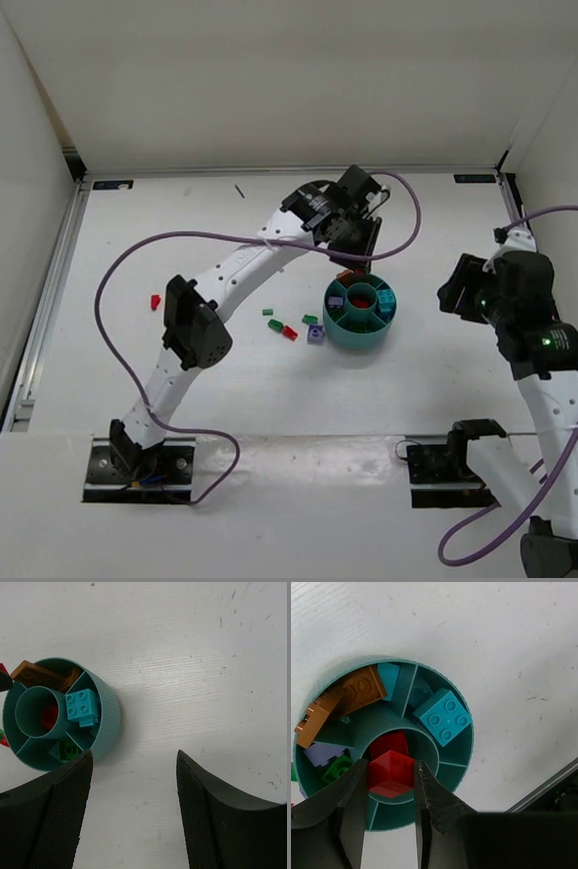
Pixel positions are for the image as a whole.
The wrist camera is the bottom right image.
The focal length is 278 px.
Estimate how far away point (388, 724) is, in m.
0.197
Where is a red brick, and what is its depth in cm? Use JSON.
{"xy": [392, 773], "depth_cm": 13.9}
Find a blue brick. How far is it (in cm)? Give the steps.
Pixel: (444, 718)
Opposite edges: (429, 699), (459, 733)
Size in pixels = sqrt((459 - 429)^2 + (733 - 699)^2) = 45 px
Actual size ≈ 3.6 cm
Distance = focal length * actual size / size in pixels = 278 * 3.6 / 45 = 22.2 cm
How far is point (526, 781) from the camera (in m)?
0.412
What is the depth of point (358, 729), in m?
0.219
